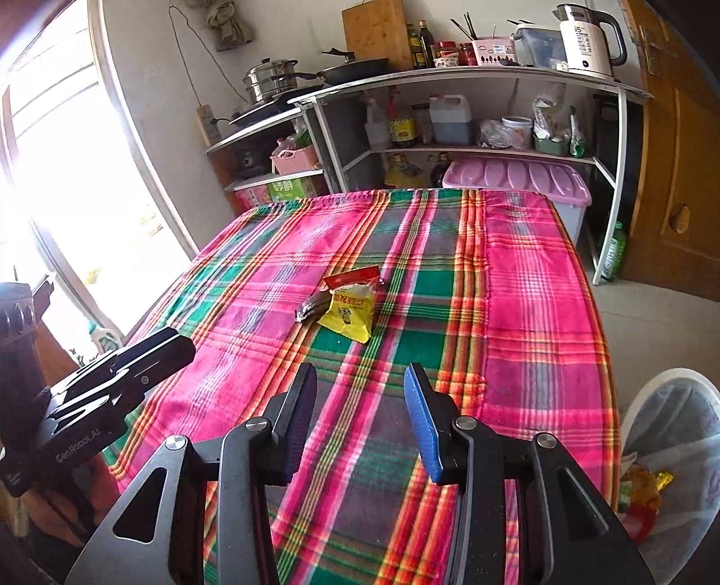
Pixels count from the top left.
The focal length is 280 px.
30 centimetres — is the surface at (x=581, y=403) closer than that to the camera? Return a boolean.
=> true
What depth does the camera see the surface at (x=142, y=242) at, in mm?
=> 1275 millimetres
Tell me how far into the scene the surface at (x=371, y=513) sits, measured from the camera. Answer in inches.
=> 5.1 inches
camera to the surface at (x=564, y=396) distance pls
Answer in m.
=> 0.144 metres
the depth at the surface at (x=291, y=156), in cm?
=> 96.9 centimetres
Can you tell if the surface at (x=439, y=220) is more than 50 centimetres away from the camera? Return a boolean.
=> false
